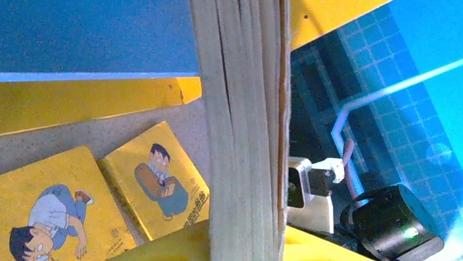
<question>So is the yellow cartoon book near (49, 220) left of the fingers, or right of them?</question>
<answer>left</answer>
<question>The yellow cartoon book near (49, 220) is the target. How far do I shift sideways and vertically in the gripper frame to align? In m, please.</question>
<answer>left by 0.186 m; down by 0.151 m</answer>
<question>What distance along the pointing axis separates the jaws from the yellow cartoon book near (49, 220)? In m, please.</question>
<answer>roughly 0.158 m</answer>
